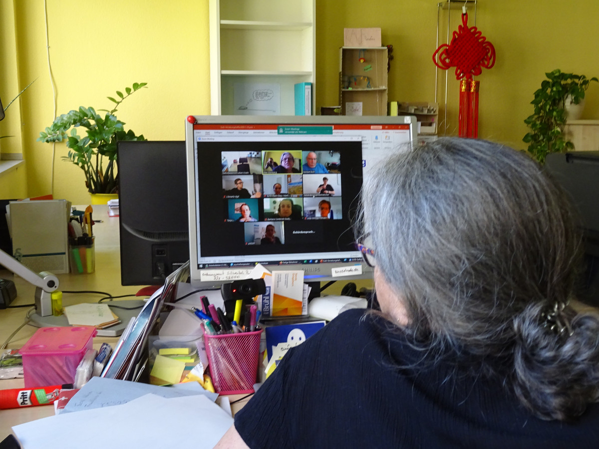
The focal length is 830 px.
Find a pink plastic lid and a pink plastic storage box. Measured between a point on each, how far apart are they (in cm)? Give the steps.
Pink plastic lid: at (58, 340), depth ≈ 133.1 cm
Pink plastic storage box: at (55, 354), depth ≈ 129.0 cm
Difference in the image plane ≈ 1.8 cm
Depth difference = 133.1 − 129.0 = 4.1 cm
Distance = √(difference in the image plane² + depth difference²) = √(1.8² + 4.1²) = 4.5 cm
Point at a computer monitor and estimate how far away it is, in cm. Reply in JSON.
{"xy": [281, 196], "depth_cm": 144.8}
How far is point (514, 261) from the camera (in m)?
0.97
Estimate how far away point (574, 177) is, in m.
1.36
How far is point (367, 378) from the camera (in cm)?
100.5
